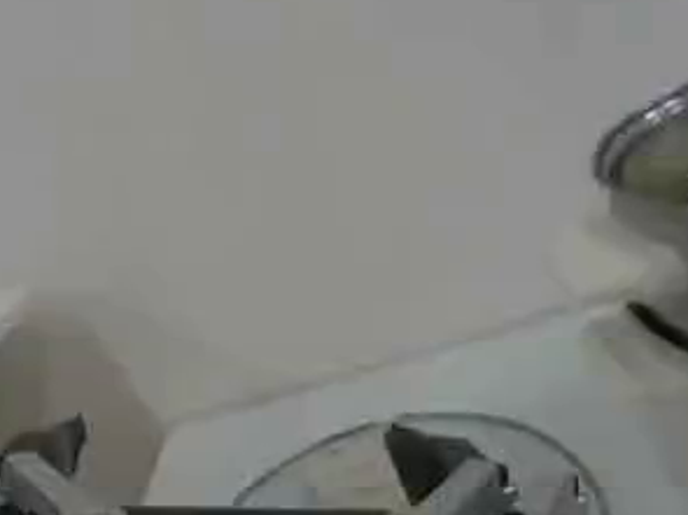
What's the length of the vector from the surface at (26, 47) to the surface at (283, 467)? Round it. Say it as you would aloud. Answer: forty-five centimetres
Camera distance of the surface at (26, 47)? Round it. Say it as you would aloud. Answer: sixty-nine centimetres
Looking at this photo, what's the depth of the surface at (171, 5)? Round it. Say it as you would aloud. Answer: sixty-eight centimetres
